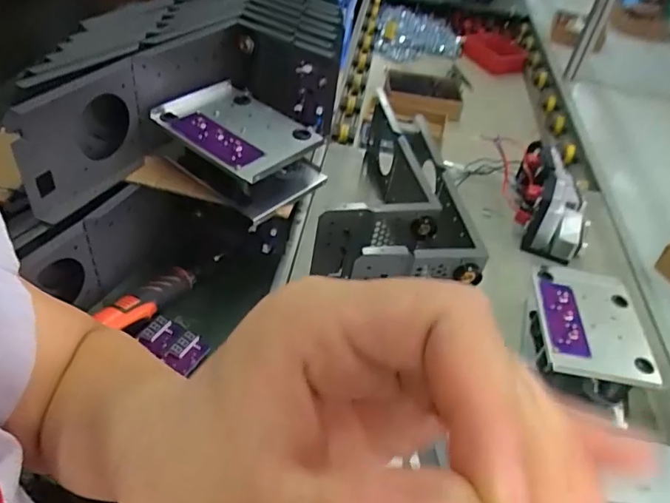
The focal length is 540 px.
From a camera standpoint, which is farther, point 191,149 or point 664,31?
point 664,31

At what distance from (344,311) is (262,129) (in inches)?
27.80

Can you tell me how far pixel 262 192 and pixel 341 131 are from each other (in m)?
0.581

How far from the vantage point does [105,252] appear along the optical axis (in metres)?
0.759

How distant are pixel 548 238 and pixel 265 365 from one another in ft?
2.933

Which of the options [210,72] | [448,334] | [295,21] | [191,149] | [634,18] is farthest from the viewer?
[634,18]

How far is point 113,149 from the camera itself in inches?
29.61

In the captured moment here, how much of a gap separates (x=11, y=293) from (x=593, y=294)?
0.782 m

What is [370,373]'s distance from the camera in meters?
0.121

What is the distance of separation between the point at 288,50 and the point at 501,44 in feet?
3.645

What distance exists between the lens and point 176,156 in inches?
30.40

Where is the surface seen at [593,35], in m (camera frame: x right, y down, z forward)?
(0.615, -0.515, 1.277)

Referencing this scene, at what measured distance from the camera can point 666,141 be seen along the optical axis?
1.273 meters

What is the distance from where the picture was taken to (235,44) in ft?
2.960

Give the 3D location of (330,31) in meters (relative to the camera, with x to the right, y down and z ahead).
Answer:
(-0.008, -0.352, 0.858)

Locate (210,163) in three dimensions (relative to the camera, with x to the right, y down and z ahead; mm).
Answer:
(-171, -120, 737)

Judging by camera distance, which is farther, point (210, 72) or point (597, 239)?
point (597, 239)

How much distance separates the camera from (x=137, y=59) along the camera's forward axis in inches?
28.87

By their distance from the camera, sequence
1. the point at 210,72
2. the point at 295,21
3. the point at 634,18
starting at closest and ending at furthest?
the point at 210,72
the point at 295,21
the point at 634,18

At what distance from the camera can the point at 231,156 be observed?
2.371 ft

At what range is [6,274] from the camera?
26.6 centimetres

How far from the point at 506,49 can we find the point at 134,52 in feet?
4.420

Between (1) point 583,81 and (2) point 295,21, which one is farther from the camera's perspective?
(1) point 583,81
